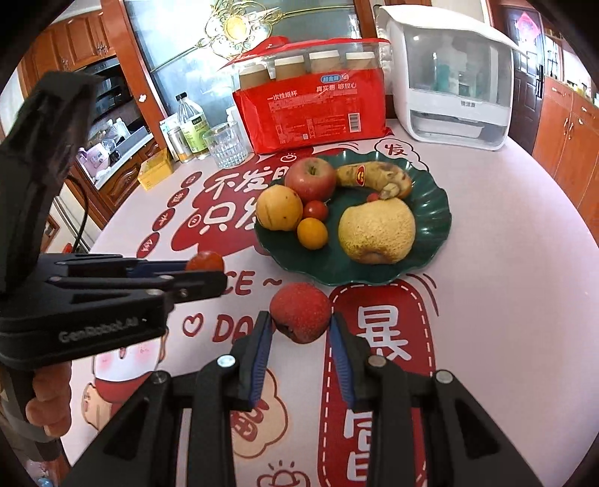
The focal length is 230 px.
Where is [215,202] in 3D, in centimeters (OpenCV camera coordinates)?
(-14.8, -9.5, 37.1)

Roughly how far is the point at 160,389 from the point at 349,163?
35.1 cm

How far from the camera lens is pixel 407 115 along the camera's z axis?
33.5 cm

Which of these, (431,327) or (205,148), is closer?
(431,327)

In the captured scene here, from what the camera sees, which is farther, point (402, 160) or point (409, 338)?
point (402, 160)

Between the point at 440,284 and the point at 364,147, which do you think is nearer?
the point at 440,284

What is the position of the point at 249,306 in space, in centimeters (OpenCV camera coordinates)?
(-5.3, 5.0, 23.0)

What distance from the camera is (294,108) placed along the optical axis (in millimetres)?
355

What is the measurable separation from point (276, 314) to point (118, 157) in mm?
1683

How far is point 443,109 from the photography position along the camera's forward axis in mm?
286

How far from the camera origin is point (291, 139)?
1.340 ft

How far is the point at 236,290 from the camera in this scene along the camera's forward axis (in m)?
0.24

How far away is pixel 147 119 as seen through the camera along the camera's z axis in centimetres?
51.6

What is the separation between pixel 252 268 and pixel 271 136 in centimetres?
28.8

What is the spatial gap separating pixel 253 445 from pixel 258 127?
0.48 m

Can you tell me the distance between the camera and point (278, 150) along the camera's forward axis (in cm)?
43.2

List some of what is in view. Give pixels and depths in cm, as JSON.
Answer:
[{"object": "red paper-cup pack", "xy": [315, 112], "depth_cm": 36.3}, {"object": "banana", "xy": [371, 176], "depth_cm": 23.2}]

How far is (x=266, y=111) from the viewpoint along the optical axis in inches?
14.07
